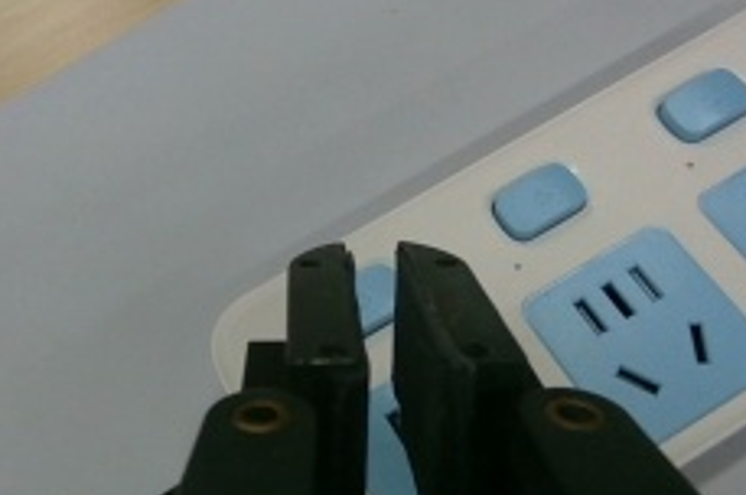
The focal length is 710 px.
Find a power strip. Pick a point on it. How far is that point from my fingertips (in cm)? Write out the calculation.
Where the fingertips would meet: at (376, 301), depth ≈ 11.4 cm
Power strip: at (734, 216), depth ≈ 13.7 cm
Ahead = object depth − fingertip depth = 13.7 − 11.4 = 2.3 cm
Right of the fingertips ≈ 7.2 cm
Down from the fingertips ≈ -1.5 cm
Distance = √(ahead² + right² + down²) = √(2.3² + 7.2² + (-1.5)²) = 7.7 cm
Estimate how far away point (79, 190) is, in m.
0.200
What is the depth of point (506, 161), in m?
0.150
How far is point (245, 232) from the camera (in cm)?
18.7
